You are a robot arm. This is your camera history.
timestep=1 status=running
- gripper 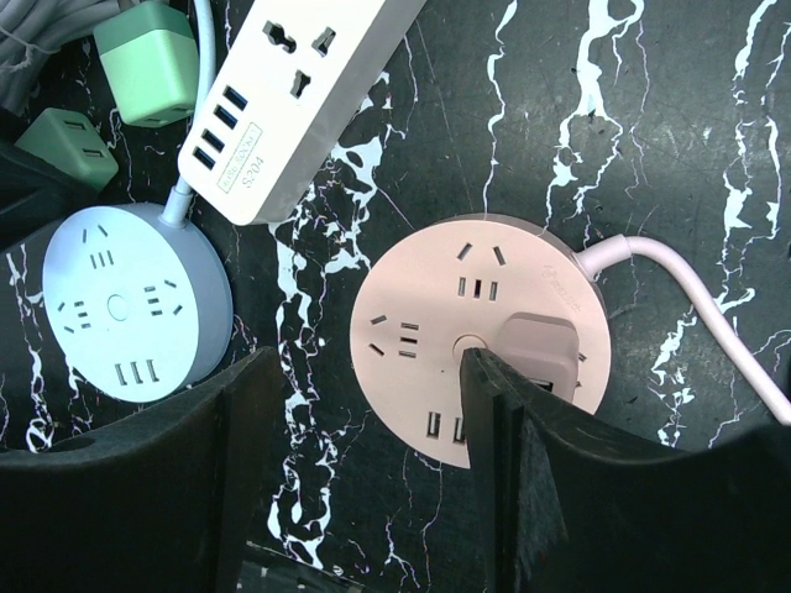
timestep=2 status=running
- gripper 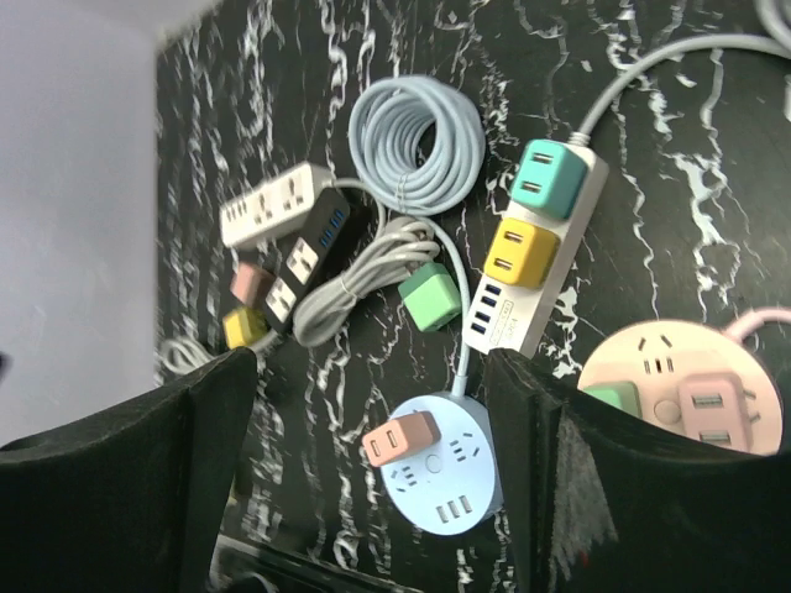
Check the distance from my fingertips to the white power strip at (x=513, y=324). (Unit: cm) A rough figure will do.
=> Distance is 22 cm.
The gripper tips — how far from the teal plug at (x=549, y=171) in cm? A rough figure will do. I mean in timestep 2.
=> 19 cm from the fingertips.
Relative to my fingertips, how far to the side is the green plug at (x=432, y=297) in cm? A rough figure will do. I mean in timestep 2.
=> Best guess: 4 cm to the right.
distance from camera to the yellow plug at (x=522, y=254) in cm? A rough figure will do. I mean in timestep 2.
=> It's roughly 30 cm from the lens.
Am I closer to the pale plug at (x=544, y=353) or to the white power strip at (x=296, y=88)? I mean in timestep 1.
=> The pale plug is the nearer one.
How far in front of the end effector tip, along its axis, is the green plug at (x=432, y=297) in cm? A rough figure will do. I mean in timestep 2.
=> The green plug at (x=432, y=297): 17 cm.
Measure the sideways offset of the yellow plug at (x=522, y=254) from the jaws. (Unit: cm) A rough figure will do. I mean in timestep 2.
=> That's 9 cm to the right.
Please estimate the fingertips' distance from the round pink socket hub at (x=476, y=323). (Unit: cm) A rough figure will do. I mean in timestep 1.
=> Approximately 6 cm.
